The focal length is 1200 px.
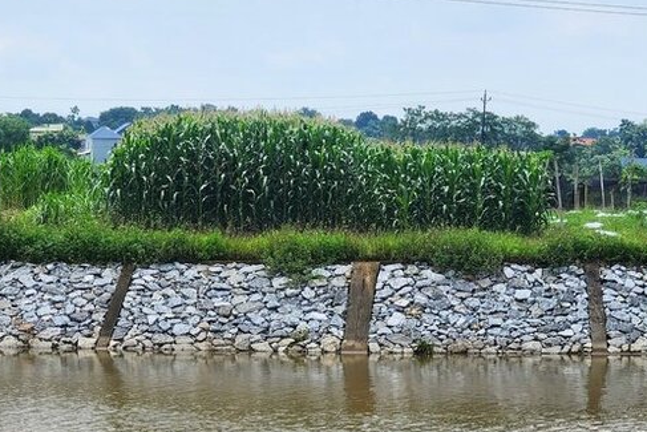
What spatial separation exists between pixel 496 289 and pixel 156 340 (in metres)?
6.14

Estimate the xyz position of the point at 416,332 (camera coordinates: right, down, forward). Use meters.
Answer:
(1.63, 2.04, 20.95)

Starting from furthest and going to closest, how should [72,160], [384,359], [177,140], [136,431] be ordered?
1. [72,160]
2. [177,140]
3. [384,359]
4. [136,431]

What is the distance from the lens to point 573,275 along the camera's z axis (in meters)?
21.8

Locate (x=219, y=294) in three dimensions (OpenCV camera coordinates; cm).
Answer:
(-188, 142, 2188)

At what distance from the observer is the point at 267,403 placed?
16118 mm

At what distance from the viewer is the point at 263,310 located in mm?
21558

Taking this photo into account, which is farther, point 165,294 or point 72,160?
point 72,160

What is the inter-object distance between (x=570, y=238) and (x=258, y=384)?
7.38 m

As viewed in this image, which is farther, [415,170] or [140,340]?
[415,170]

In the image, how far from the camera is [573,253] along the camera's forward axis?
2208cm

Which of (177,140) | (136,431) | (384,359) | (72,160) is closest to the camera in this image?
(136,431)

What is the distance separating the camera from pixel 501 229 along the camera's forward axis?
81.6 ft

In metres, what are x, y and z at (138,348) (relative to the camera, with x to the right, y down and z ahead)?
(-3.24, 2.33, 21.21)

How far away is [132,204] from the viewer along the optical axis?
82.4ft

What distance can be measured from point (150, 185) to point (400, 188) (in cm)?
515

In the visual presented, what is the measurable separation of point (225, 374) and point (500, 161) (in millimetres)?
9115

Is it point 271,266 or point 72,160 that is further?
point 72,160

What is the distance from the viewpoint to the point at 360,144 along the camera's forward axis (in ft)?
84.9

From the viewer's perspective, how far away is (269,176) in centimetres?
2486

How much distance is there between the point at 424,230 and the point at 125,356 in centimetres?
704

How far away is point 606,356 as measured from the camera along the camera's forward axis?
2043 cm

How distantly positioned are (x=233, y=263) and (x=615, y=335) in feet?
23.2
